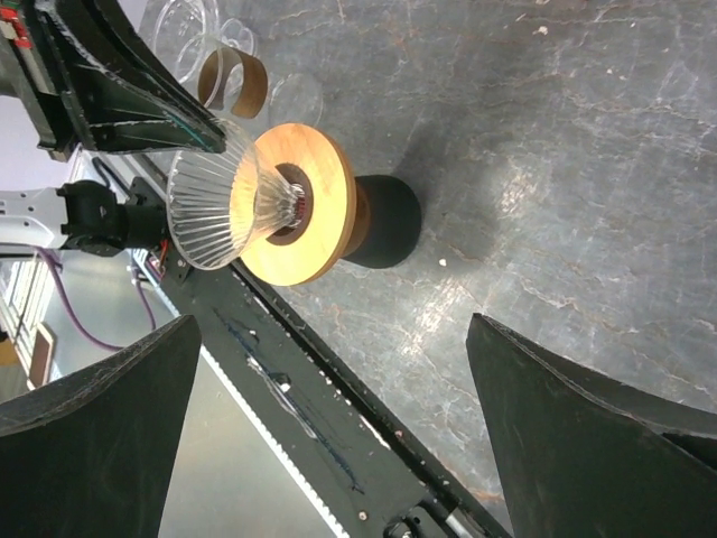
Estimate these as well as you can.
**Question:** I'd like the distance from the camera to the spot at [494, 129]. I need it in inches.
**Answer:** About 16.2 inches.

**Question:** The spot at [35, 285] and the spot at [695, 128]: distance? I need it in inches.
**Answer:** About 44.3 inches.

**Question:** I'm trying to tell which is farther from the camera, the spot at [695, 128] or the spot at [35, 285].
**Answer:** The spot at [35, 285].

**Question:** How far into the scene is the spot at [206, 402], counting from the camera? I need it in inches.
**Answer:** About 25.2 inches.

